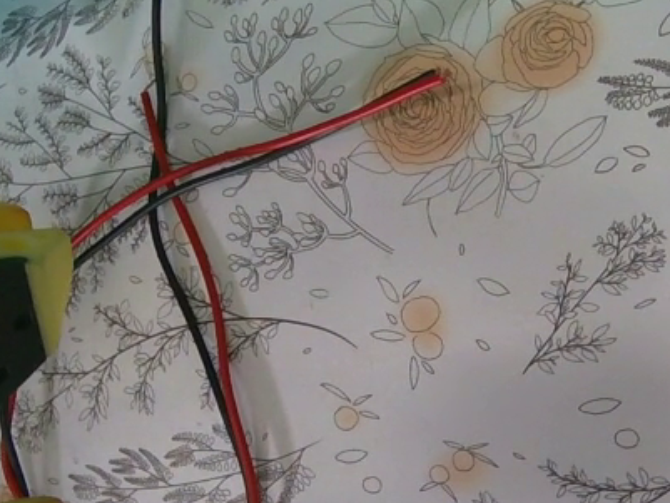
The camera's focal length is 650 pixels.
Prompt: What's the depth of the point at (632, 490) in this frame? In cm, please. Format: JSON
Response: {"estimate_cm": 17.4}

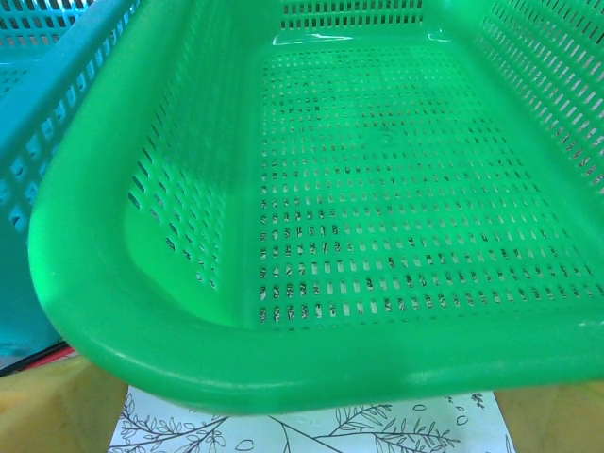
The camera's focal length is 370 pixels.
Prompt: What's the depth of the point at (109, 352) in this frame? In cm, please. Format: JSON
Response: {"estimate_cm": 6.9}

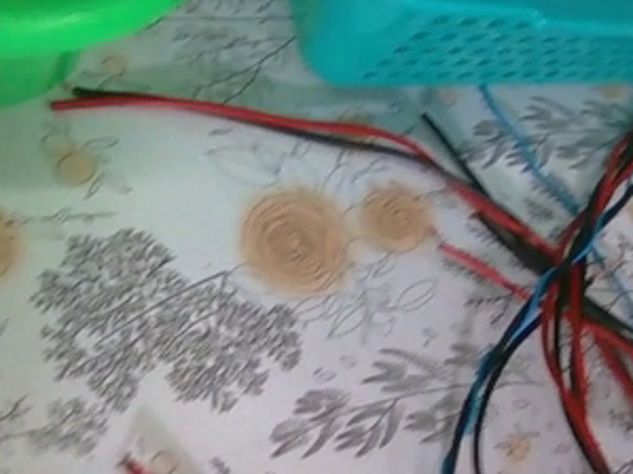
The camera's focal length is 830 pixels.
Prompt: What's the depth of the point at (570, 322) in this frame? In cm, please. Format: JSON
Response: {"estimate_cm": 31.6}

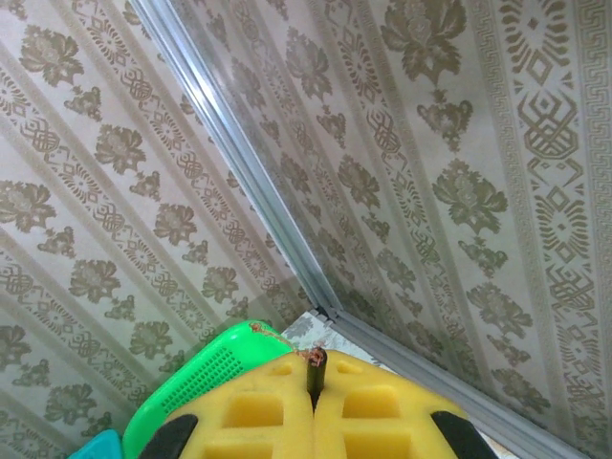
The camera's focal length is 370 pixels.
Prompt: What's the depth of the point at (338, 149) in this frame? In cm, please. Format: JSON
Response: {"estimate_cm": 40.8}

